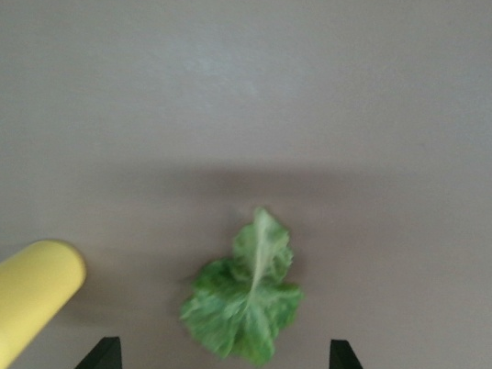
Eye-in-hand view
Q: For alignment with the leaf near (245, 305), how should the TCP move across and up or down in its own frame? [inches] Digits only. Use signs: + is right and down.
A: (0.2, 2.0)
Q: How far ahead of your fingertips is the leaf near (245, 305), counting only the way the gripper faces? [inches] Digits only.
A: 7.6
